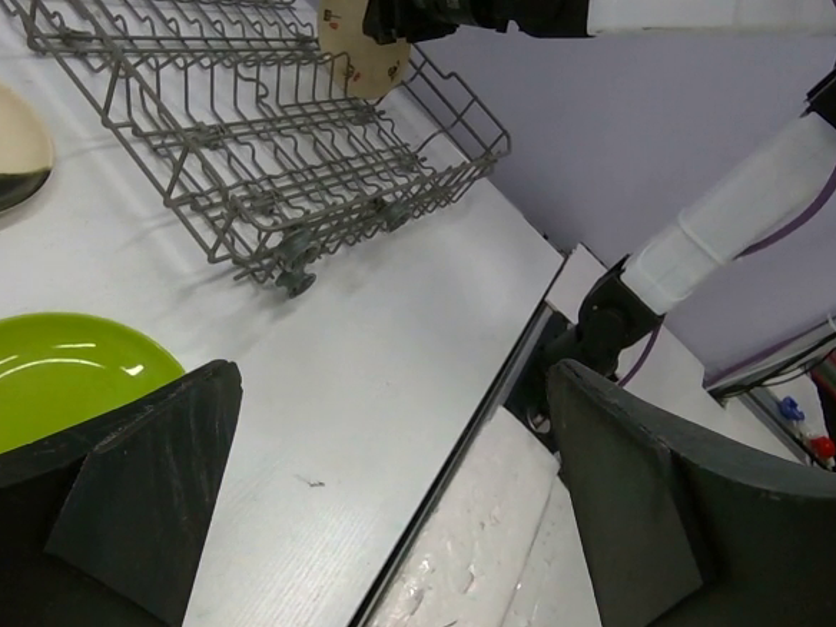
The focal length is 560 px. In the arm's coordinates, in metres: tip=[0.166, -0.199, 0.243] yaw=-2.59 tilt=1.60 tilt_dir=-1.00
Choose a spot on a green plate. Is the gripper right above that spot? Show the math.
Green plate: at (37, 381)
Spot straight below the gripper: (159, 580)
Error right in the image ≈ -0.096 m
Error up in the image ≈ 0.091 m
Image right, in the arm's axes = (cos(yaw), sin(yaw)) = (cos(-2.59), sin(-2.59)) = (-0.852, -0.524)
Image up, in the arm's axes = (-sin(yaw), cos(yaw)) = (0.524, -0.852)
Move = error right × image right + error up × image up = -0.096 × (-0.852, -0.524) + 0.091 × (0.524, -0.852) = (0.129, -0.027) m
Goal = tip + move = (0.166, -0.199) + (0.129, -0.027) = (0.295, -0.226) m
Length of the move = √(0.129² + (-0.027)²) = 0.132 m
Lined up (within 0.02 m)? 0.132 ≥ 0.02, so no
